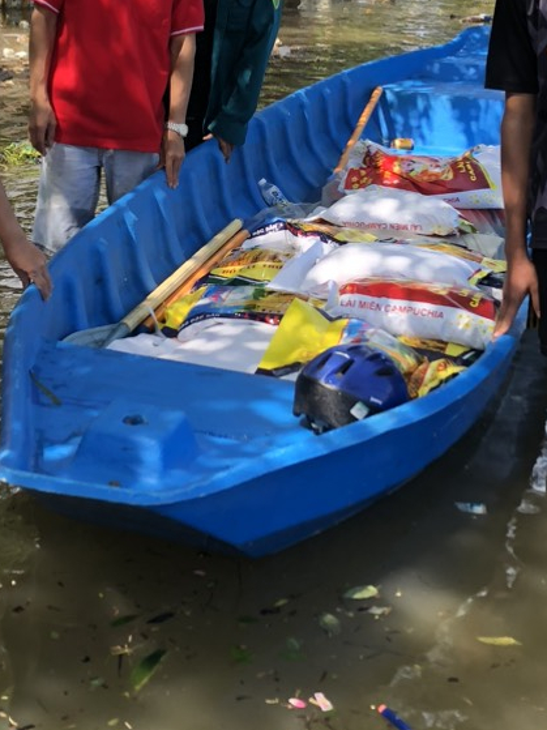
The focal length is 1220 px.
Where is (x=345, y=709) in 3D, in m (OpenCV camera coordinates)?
(0.16, 0.76, 2.82)

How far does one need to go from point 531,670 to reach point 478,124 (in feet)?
13.6

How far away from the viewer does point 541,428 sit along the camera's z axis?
4.22m

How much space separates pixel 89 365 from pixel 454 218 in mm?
1861

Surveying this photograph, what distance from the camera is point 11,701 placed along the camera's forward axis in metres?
2.79

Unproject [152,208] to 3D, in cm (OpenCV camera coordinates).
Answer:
(-45, -58, 448)

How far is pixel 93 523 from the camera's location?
3.18 m

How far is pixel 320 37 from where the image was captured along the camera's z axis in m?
13.7

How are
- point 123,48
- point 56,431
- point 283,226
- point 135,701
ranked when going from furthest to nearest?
point 283,226 > point 123,48 > point 56,431 > point 135,701

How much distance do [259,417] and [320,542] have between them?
1.26ft

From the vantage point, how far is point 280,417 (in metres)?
3.45

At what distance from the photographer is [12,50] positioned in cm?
1203

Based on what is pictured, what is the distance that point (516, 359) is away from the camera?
472 centimetres

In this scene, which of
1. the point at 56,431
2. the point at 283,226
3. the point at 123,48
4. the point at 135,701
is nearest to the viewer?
the point at 135,701

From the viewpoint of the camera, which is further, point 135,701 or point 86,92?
point 86,92

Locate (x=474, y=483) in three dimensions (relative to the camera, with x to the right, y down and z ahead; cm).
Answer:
(62, 36, 385)

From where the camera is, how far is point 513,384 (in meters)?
4.54

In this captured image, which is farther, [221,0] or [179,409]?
[221,0]

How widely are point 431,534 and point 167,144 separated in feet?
5.36

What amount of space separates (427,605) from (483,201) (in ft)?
7.97

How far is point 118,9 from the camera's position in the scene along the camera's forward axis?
3.94 meters

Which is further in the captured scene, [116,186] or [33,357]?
[116,186]

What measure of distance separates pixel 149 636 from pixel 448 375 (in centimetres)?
118
